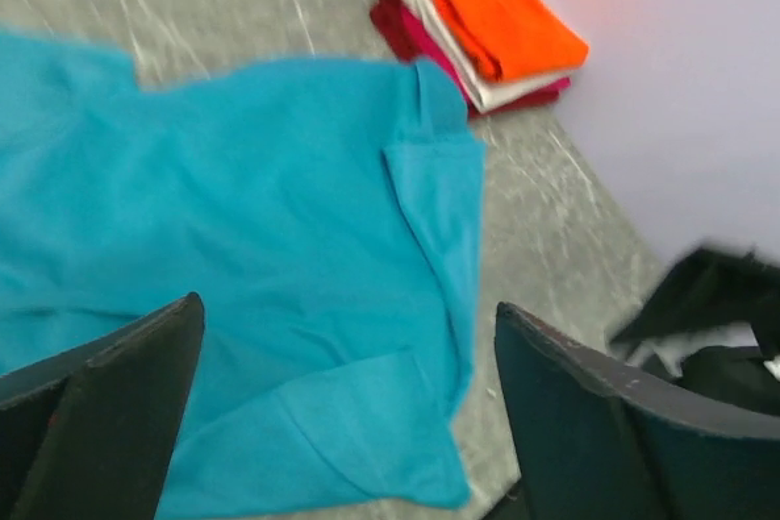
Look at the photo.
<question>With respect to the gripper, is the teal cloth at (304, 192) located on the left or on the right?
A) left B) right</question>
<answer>A</answer>
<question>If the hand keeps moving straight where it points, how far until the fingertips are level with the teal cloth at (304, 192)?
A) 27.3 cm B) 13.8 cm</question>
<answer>A</answer>
